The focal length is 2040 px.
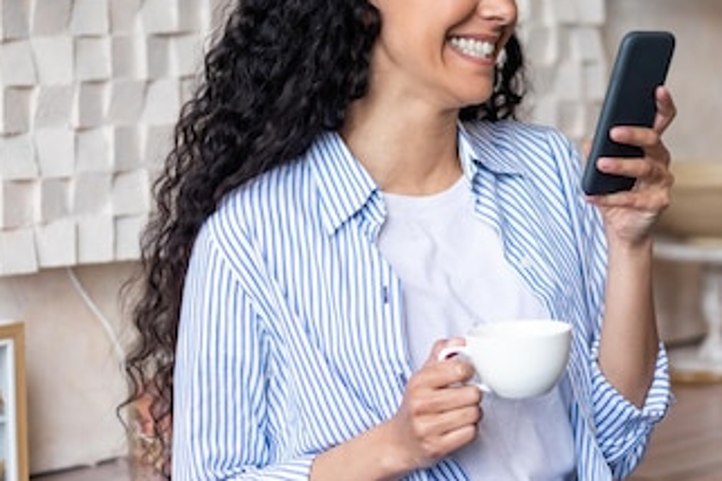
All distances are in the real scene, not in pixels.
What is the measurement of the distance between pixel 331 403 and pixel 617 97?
374 millimetres

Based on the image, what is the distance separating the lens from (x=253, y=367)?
1.81 m

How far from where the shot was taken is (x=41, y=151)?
2.23m

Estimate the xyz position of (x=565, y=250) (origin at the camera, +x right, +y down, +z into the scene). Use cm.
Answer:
(20, 1, 198)

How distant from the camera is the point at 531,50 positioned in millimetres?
2724

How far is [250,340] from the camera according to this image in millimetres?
1812

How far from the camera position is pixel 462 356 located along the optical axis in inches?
66.4

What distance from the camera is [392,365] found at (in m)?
1.82

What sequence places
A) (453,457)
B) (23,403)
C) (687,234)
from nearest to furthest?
1. (453,457)
2. (23,403)
3. (687,234)

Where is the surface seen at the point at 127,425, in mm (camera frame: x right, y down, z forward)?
(-261, 207, 2288)

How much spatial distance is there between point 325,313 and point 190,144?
0.25 meters

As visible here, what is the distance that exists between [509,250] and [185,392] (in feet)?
1.09

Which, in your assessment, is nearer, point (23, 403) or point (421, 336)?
point (421, 336)

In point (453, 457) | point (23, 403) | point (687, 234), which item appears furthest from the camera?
point (687, 234)

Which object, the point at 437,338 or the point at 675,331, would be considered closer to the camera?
the point at 437,338

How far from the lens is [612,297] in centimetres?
193

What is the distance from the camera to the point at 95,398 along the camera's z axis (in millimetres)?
2406

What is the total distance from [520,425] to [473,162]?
0.85 feet

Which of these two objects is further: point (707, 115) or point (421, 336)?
point (707, 115)

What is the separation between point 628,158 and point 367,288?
0.27 m

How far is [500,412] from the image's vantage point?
6.12ft

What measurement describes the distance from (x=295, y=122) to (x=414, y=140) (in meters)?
0.12

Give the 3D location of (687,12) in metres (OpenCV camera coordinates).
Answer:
(0.50, -0.35, 3.10)
